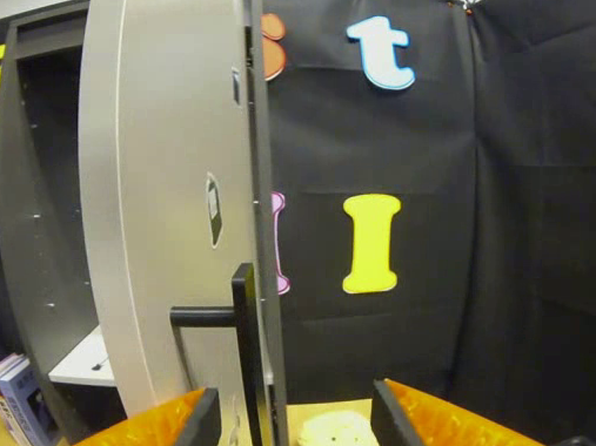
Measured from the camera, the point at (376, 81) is 102.5 cm away.
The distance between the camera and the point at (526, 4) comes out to 77.5 cm.
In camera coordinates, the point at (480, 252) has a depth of 111.6 cm.
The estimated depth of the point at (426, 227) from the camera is 110.7 cm.
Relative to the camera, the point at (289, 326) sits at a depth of 109.3 cm.
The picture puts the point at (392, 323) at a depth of 113.0 cm.
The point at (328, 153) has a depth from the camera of 104.0 cm.
